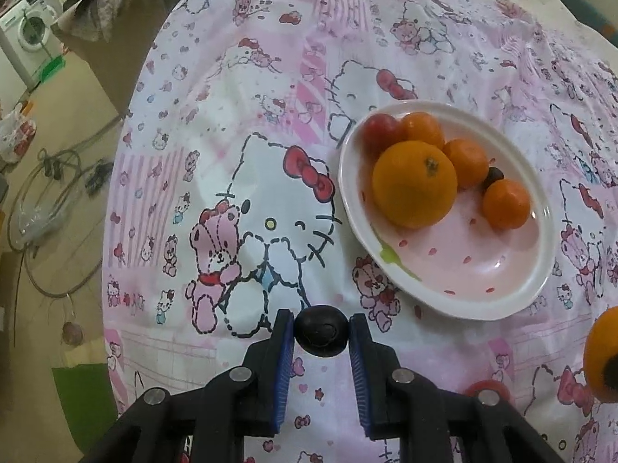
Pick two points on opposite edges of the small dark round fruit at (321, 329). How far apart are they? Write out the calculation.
True size ≈ 2.3 cm
Endpoints: (321, 304), (321, 357)
Size in pixels = 357 - 304 = 53 px
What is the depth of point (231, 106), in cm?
20.6
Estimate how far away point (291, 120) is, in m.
0.213
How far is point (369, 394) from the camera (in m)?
0.072
